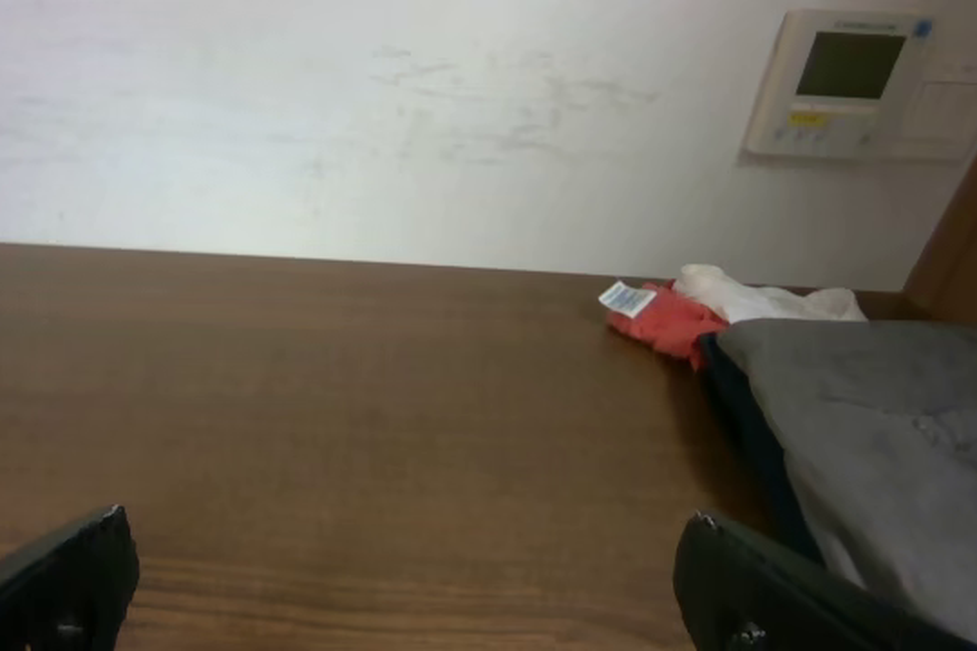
how much further forward from the jaw tips to the grey garment at (x=871, y=389)
(in cm)
roughly 24.6 centimetres
how far left-right is the grey garment at (x=871, y=389) relative to the hand
(in cm)
right 29.1 centimetres
